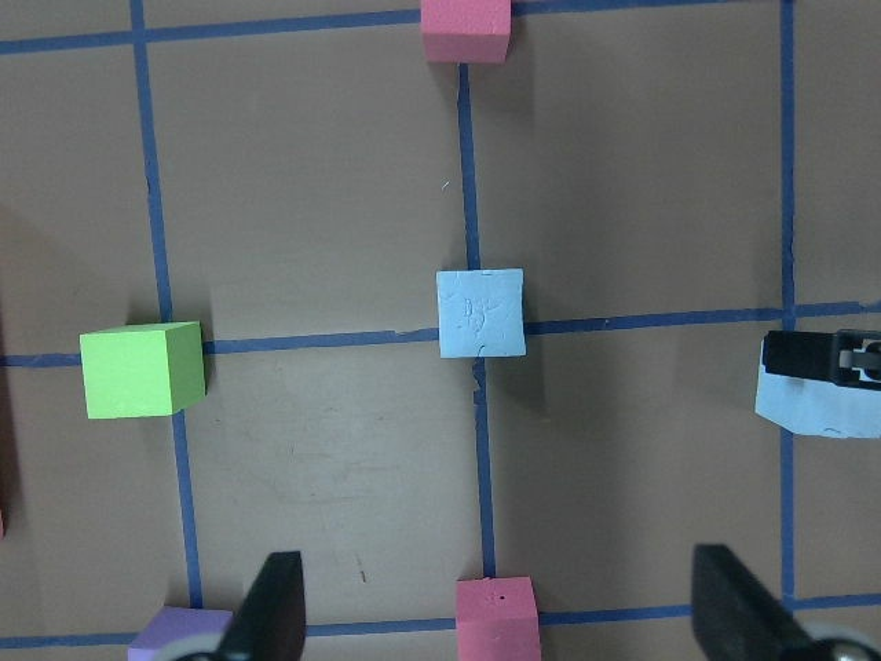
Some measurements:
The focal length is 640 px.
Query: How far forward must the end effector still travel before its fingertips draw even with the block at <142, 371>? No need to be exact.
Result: About 28cm.
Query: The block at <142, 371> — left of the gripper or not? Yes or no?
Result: Yes.
